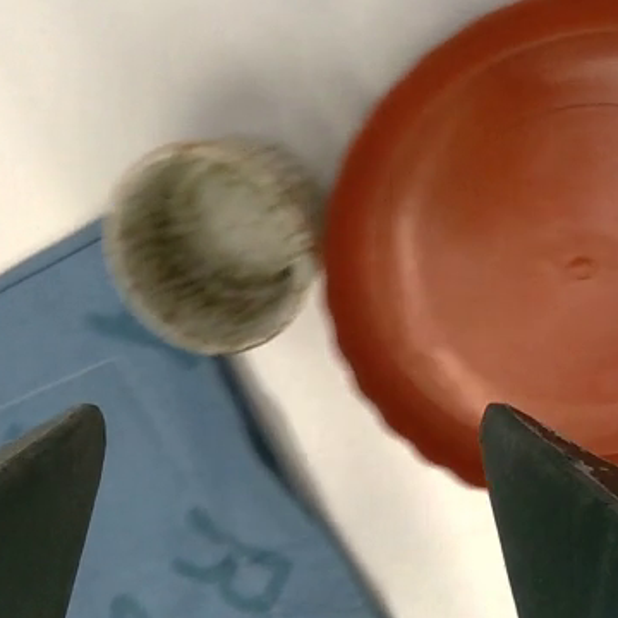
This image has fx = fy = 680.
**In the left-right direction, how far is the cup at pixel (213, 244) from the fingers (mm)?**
left: 31 millimetres

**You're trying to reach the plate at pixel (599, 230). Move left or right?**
right

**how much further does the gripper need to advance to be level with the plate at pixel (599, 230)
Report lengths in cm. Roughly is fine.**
8 centimetres

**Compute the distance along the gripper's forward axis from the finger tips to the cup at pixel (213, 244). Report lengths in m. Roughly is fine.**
0.11 metres

